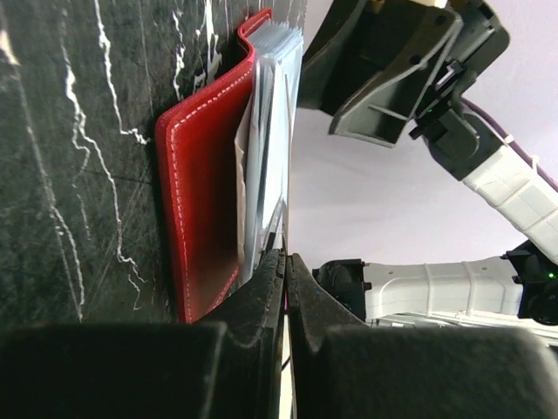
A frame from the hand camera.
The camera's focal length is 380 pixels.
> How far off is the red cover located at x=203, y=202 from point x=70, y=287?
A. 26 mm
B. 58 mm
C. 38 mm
B
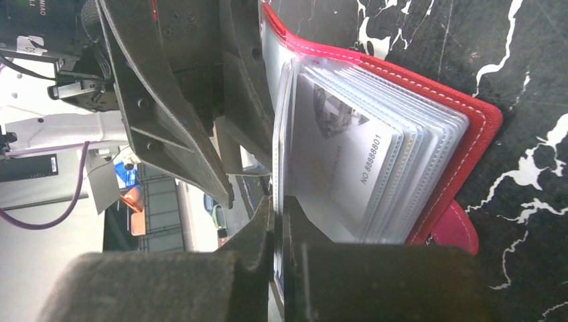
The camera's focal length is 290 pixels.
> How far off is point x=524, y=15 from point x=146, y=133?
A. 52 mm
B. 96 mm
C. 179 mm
C
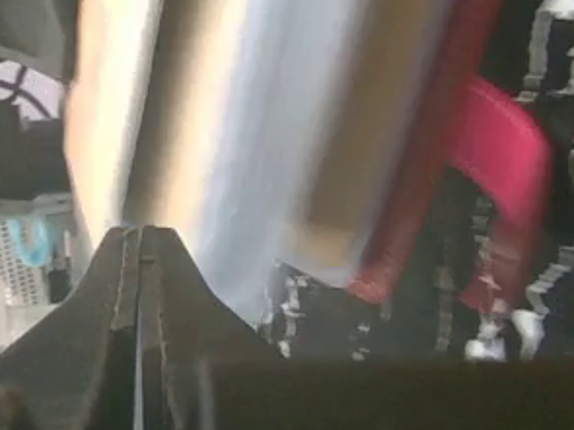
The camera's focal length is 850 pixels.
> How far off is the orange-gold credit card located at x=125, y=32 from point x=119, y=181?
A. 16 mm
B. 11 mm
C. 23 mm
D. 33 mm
D
